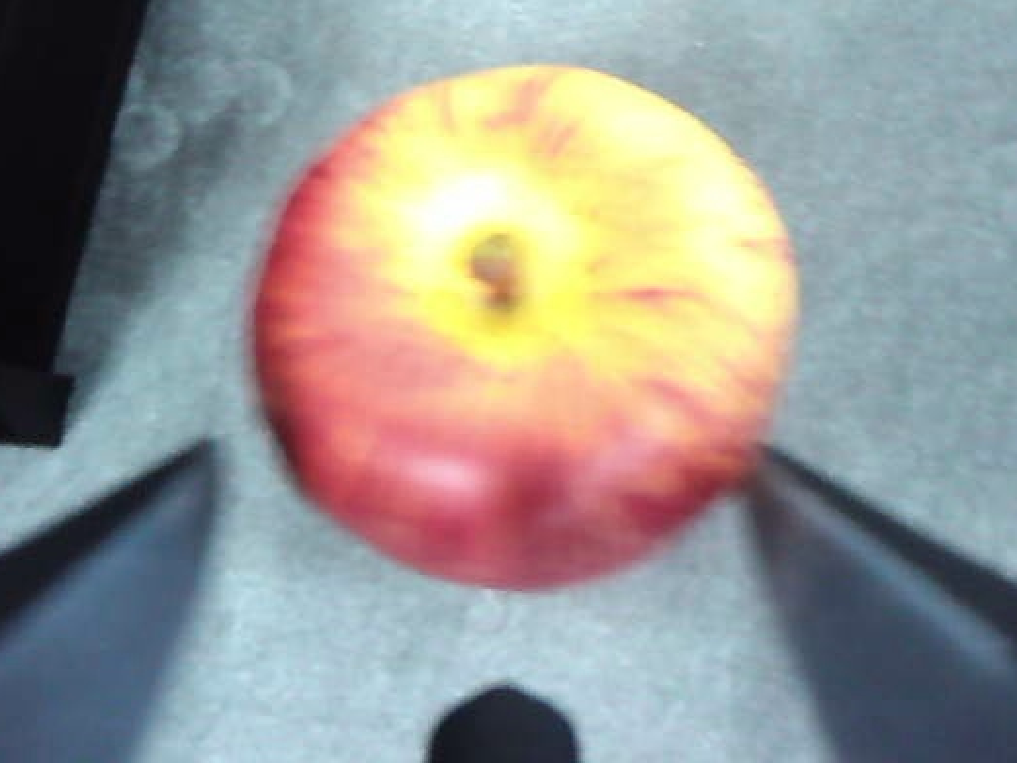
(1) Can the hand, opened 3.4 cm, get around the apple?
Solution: Nope
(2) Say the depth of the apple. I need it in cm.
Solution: 10.4
